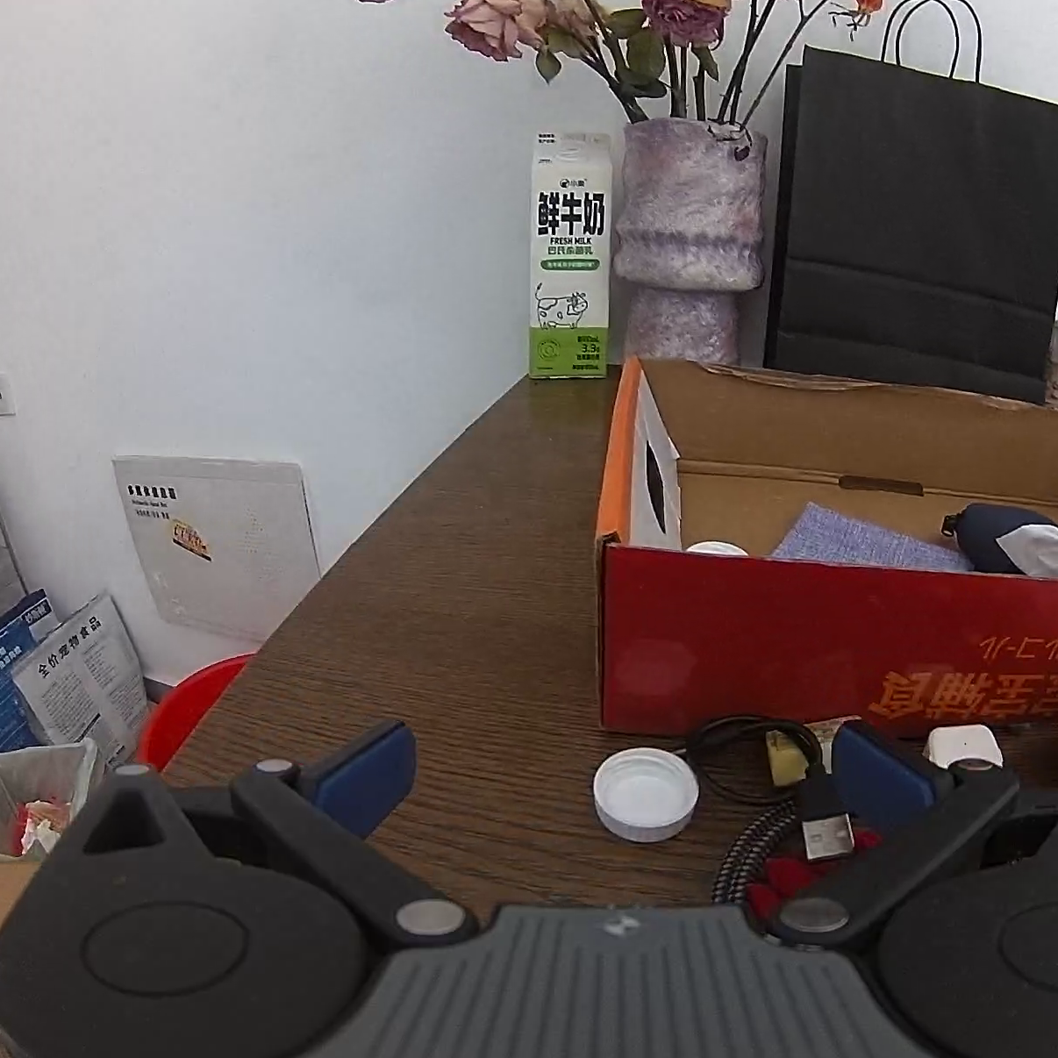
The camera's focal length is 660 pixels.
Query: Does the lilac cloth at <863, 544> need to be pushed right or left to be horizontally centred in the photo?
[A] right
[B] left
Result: B
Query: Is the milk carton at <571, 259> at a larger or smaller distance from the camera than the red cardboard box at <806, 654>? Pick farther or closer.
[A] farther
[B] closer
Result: A
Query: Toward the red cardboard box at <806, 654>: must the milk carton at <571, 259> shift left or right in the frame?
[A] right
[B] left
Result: A
